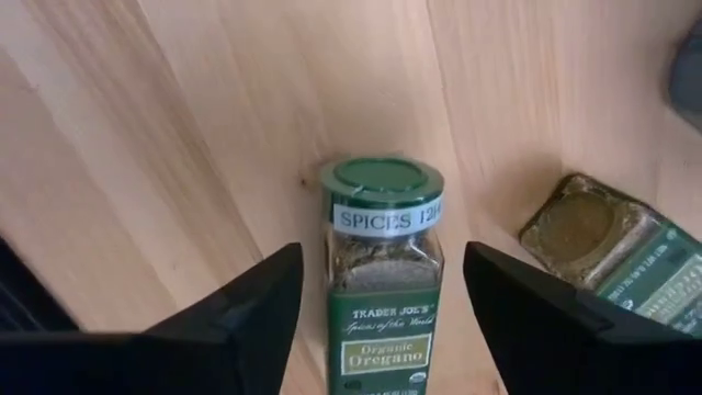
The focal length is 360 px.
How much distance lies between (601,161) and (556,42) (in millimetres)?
60

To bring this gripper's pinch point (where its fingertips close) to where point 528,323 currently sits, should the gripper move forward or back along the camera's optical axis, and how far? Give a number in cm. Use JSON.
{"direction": "back", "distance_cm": 3.6}

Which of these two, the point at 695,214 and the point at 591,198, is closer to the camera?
the point at 591,198

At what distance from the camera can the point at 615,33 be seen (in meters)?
0.136

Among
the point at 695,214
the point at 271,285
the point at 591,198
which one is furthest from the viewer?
the point at 695,214

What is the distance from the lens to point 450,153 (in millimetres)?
148

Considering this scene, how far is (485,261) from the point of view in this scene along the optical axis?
0.295 feet

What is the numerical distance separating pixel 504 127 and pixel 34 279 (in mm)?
209

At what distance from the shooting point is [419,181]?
121 millimetres

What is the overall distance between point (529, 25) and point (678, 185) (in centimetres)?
11.5

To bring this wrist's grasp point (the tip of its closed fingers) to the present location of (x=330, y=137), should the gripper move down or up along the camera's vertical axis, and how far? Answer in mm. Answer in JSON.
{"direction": "up", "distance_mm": 42}

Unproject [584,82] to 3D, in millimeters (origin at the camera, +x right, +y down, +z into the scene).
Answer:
(96, -47, 143)

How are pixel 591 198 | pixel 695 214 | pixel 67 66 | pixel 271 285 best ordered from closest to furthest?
pixel 271 285 → pixel 67 66 → pixel 591 198 → pixel 695 214

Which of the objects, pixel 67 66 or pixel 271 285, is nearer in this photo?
pixel 271 285

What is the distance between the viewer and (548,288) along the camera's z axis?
72 mm

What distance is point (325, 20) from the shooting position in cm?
12.3

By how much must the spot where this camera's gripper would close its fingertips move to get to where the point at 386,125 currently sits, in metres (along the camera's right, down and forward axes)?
(0.005, -0.047, 0.031)

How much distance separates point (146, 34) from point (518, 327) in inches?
5.54

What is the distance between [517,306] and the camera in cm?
7.7

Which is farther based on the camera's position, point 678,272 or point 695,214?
point 695,214

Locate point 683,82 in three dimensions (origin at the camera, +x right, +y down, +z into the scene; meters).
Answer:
(0.138, -0.047, 0.144)

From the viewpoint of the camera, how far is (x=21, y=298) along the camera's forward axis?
0.150 meters

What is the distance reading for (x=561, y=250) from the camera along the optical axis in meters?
0.146

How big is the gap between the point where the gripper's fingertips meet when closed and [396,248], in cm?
0.7

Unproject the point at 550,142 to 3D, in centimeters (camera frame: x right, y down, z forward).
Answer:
(8.7, -2.4, 15.1)
